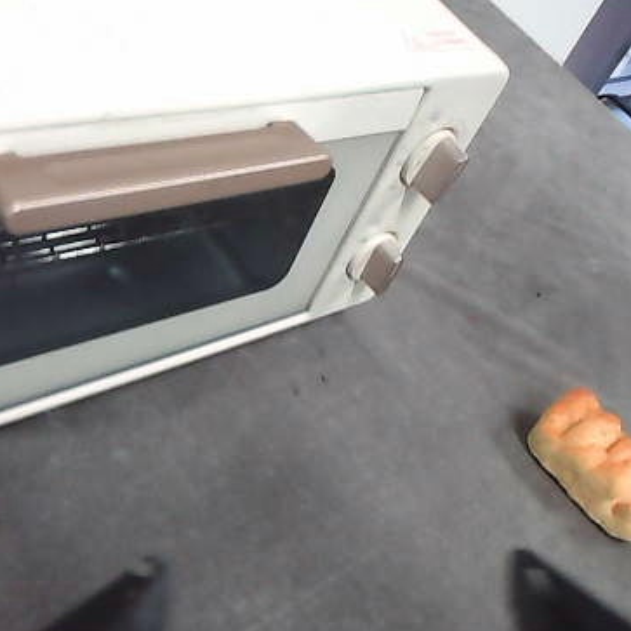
the small golden-orange lumpy bun distance from fingertips	0.43 meters
